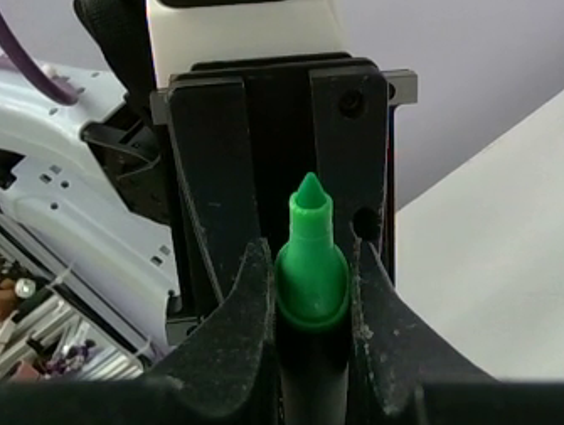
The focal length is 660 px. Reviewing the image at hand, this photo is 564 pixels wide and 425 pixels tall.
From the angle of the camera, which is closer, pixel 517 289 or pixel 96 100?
pixel 96 100

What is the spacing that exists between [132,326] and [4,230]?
0.204 m

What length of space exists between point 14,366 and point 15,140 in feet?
3.213

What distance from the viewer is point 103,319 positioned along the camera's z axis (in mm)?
862

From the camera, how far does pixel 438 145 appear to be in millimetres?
809

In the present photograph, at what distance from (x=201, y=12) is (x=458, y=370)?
0.143 metres

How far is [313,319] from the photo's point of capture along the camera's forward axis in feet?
0.384

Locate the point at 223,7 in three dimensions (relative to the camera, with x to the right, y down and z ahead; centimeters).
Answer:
(-1.7, -6.0, 19.1)

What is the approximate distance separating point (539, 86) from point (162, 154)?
0.688 meters

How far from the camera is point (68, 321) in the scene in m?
1.274

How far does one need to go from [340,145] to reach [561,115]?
588mm

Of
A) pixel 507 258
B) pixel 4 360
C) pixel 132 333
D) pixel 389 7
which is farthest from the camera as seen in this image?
pixel 4 360

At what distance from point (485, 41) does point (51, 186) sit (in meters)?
0.518

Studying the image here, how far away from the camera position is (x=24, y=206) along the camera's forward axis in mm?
499

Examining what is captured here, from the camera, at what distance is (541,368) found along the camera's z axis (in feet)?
1.536

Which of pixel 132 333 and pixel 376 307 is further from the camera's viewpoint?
pixel 132 333

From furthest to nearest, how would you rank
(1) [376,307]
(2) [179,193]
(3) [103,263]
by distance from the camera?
(3) [103,263]
(2) [179,193]
(1) [376,307]

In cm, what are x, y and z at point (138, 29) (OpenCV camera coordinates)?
(-5.5, -7.1, 25.4)

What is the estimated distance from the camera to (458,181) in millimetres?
732

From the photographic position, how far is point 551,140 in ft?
2.181

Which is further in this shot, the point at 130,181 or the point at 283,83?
the point at 130,181

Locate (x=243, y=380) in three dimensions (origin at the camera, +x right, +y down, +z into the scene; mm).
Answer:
(-4, 19, 77)

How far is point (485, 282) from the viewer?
22.69 inches
